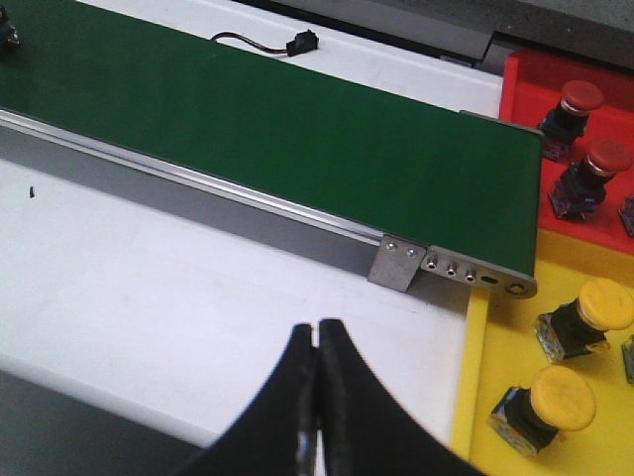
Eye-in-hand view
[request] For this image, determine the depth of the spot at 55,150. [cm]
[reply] I'd say 45.7 centimeters.
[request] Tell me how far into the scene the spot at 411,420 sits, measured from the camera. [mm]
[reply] Looks like 73 millimeters.
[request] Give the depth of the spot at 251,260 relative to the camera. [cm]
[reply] Its depth is about 41.0 centimeters.
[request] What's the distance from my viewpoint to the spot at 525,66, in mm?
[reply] Roughly 563 millimeters from the viewpoint.
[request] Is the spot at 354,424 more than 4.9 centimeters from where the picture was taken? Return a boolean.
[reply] true
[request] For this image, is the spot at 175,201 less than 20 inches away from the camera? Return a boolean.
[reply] true
